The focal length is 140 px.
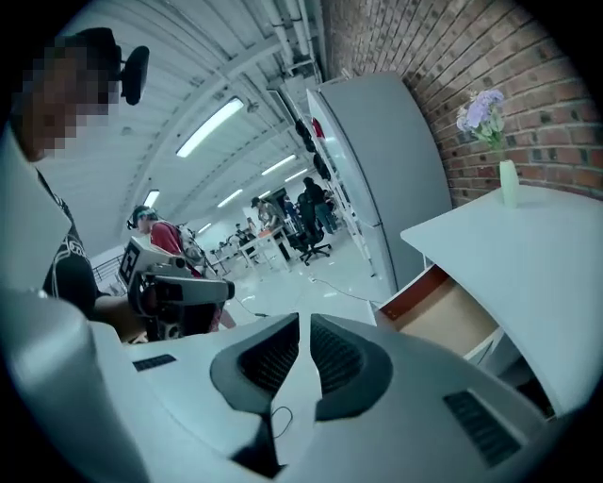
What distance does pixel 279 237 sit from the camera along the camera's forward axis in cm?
281.3

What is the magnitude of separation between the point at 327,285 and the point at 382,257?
1.03 metres

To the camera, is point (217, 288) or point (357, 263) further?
point (357, 263)

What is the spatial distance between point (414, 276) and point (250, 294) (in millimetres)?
2395

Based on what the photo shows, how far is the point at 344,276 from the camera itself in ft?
5.62

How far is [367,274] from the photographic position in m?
1.52

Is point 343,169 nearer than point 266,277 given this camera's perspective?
Yes

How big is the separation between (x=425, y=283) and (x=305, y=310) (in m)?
1.29

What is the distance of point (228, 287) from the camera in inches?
6.39

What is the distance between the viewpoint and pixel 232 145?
100.55 inches

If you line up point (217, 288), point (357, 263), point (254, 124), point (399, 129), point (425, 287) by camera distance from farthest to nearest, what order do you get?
1. point (254, 124)
2. point (357, 263)
3. point (399, 129)
4. point (425, 287)
5. point (217, 288)

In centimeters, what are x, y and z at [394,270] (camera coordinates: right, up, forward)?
(58.2, -18.1, 81.4)

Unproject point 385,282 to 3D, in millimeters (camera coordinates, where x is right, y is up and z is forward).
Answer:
(606, -298, 942)

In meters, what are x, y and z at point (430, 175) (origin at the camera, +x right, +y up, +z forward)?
(0.716, 0.375, 0.602)

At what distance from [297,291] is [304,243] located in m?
0.87

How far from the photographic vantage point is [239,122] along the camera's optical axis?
2.01m

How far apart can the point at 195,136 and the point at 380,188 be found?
7.665 feet

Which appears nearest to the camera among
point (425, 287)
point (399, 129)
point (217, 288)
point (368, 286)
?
point (217, 288)

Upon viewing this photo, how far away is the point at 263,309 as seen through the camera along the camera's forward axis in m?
1.78

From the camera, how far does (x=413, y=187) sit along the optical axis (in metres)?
0.64

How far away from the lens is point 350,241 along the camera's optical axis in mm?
2645

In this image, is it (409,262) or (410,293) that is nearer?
(410,293)

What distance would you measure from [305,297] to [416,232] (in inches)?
60.12
